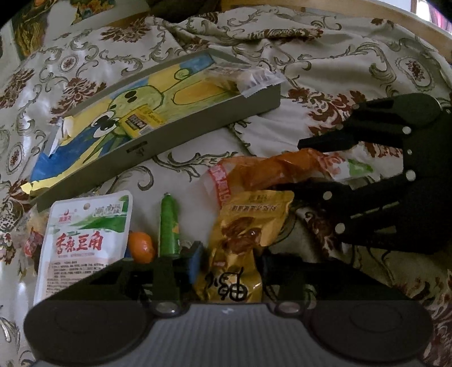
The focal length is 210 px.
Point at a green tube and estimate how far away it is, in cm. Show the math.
Pixel: (168, 238)
Edge pixels: (160, 224), (178, 224)
Apparent span = 178 − 160 = 18 px
Physical span ≈ 1.5 cm
Distance from the camera = focal length × physical span / apparent span = 210 × 1.5 / 18 = 17.5 cm
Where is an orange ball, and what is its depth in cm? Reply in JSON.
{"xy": [141, 250], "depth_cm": 14.9}
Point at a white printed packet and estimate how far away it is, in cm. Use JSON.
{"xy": [87, 232], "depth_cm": 14.1}
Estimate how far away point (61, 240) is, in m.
0.14
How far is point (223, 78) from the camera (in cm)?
23.8
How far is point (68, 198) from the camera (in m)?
0.19
